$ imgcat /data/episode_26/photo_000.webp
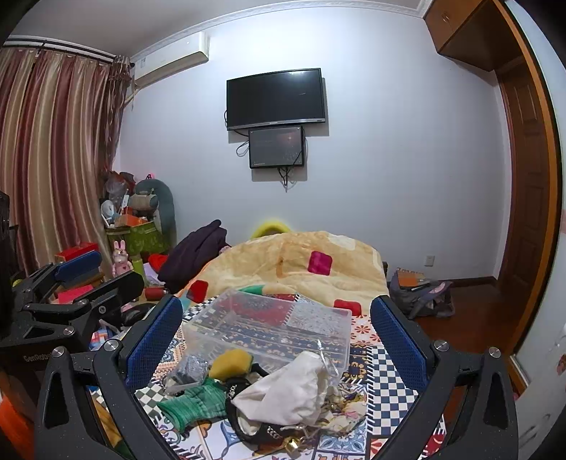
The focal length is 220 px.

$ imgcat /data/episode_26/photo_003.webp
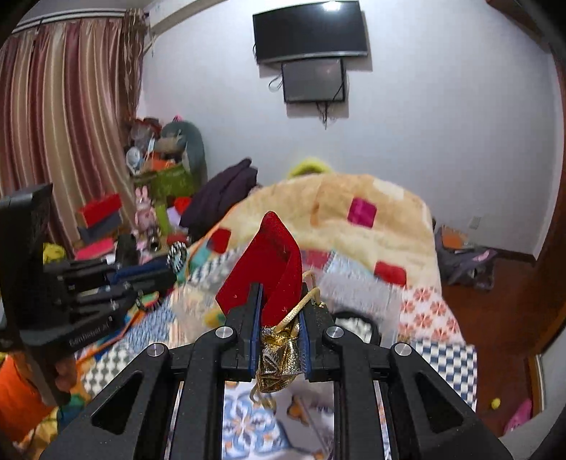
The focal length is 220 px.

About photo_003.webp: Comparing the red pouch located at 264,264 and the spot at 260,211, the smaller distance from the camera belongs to the red pouch located at 264,264.
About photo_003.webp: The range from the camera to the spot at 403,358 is 5.9 cm.
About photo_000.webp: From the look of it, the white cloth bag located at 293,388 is 19.5 cm from the camera.
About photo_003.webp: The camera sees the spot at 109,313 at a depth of 10.1 cm.
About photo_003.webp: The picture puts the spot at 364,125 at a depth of 124.3 cm.
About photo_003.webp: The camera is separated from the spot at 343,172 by 145.0 cm.
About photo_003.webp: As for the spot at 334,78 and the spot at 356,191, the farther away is the spot at 334,78.
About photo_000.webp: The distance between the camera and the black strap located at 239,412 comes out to 20.6 cm.
